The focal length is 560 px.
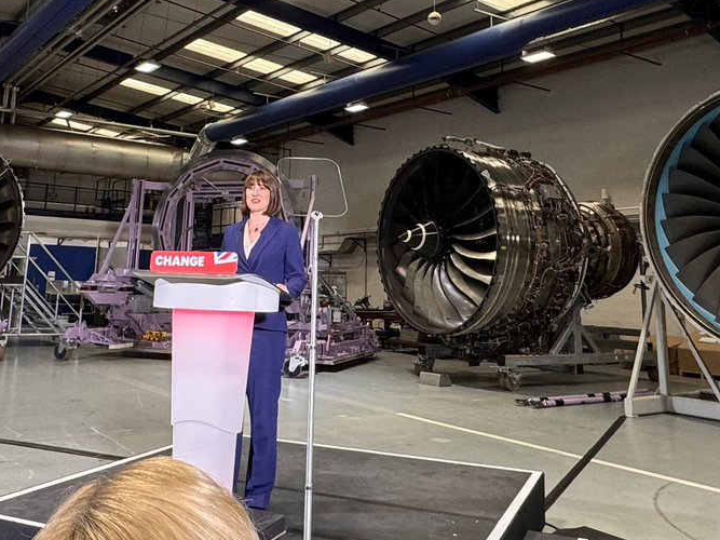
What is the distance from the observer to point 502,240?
512 cm

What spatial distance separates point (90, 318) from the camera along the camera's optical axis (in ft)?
39.1

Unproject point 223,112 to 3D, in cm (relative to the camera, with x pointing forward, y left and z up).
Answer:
(1350, 337, 385)

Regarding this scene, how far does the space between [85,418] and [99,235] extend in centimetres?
982

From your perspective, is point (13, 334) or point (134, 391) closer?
point (134, 391)

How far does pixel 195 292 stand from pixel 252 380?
49 centimetres

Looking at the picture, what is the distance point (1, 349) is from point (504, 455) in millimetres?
6632

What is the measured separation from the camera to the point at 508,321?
5.70 m

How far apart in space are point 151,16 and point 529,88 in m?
6.97

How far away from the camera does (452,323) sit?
5511 mm

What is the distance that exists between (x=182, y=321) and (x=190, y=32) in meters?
8.79

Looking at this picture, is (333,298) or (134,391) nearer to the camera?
(134,391)

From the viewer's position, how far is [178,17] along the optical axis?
30.0ft

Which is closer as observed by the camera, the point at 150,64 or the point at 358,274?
the point at 150,64

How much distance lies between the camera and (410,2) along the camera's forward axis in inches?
350

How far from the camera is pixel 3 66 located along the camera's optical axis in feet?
24.7

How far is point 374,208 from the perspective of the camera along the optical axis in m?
13.1

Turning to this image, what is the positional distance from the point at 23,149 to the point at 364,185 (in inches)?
292

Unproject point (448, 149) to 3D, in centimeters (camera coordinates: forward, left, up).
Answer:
(539, -80, 113)

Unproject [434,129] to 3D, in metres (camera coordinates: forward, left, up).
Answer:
(12.42, -1.55, 3.05)

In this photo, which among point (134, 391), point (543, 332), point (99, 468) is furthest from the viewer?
point (543, 332)

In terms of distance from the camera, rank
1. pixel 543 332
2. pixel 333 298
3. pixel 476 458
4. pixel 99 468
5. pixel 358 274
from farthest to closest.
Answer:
pixel 358 274 > pixel 333 298 > pixel 543 332 > pixel 476 458 > pixel 99 468

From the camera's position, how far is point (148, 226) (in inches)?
529
